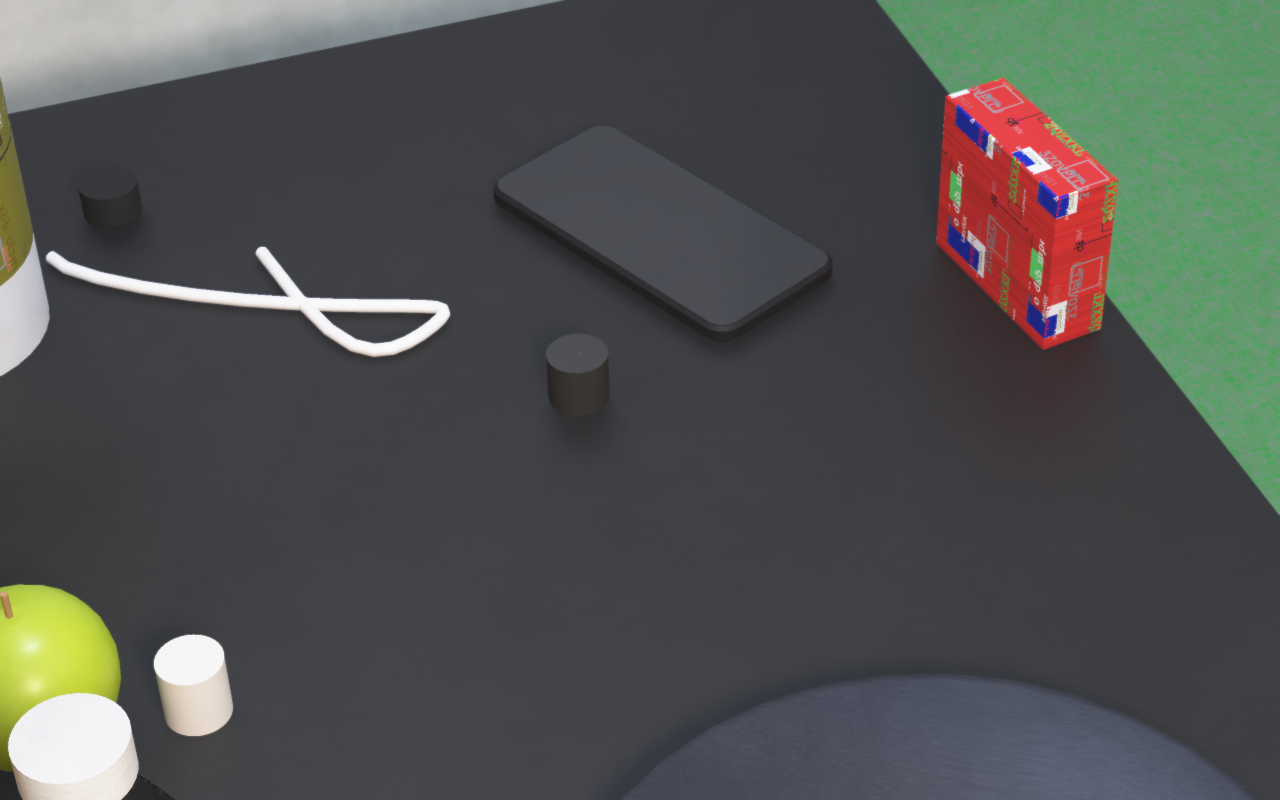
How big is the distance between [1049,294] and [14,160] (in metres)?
0.406

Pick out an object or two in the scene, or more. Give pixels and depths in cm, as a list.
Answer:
- phone [663, 232]: 111.3 cm

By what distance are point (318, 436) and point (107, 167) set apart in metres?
0.191

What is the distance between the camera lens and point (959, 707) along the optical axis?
2.921 feet

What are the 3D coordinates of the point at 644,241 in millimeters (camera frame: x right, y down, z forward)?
(2, -66, 1109)

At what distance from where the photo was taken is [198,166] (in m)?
1.171

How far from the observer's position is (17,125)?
3.930 ft

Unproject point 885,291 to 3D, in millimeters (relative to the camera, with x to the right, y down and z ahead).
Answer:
(100, -44, 1093)

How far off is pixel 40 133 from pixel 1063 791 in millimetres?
573

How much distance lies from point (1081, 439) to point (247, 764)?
13.42 inches

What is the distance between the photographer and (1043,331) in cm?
105.6

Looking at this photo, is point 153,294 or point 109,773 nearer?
point 109,773

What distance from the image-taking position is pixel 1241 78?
9.079 feet

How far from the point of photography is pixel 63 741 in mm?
658

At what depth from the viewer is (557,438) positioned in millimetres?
1028

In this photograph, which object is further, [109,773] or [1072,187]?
[1072,187]

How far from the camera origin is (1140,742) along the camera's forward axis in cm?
87.4

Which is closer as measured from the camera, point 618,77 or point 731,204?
point 731,204
